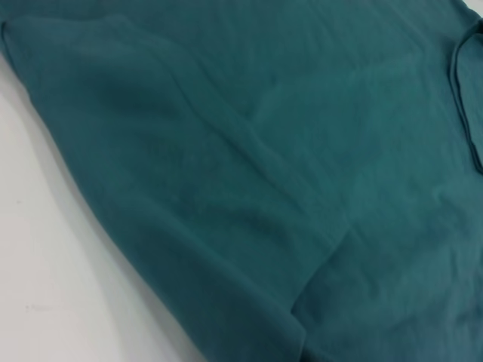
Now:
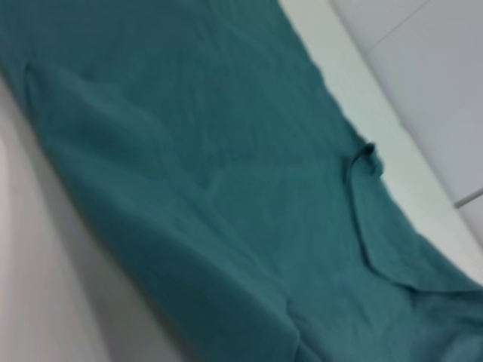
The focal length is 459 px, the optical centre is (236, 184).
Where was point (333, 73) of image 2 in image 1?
out of view
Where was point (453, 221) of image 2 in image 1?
out of view
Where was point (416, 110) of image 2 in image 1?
out of view
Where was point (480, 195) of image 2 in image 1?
out of view
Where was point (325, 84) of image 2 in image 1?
out of view
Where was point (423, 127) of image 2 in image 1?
out of view
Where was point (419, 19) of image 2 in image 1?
out of view
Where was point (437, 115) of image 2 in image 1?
out of view
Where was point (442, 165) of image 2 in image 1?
out of view
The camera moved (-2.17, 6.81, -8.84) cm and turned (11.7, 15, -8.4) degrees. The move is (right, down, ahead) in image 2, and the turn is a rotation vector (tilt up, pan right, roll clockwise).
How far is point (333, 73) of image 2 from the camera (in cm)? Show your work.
Match in image 1: out of view, so can't triangulate
Estimated depth ≈ 79.8 cm
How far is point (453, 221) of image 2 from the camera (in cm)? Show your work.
Match in image 1: out of view, so can't triangulate
Estimated depth ≈ 82.7 cm
